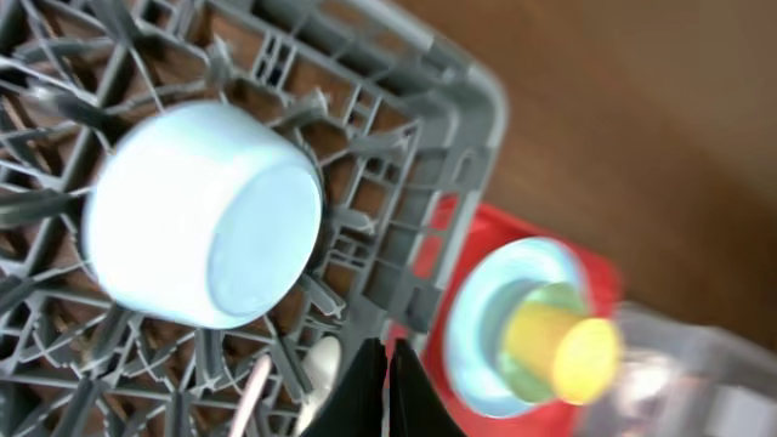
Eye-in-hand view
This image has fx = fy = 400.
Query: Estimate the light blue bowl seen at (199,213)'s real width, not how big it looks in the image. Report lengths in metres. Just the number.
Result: 0.105
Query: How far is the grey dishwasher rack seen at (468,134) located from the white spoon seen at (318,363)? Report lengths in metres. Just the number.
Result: 0.195
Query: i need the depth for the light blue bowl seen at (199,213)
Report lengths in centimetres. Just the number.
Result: 17.0
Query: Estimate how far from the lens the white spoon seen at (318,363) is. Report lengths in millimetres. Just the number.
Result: 287
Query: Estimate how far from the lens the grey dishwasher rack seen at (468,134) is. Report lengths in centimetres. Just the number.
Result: 26.9
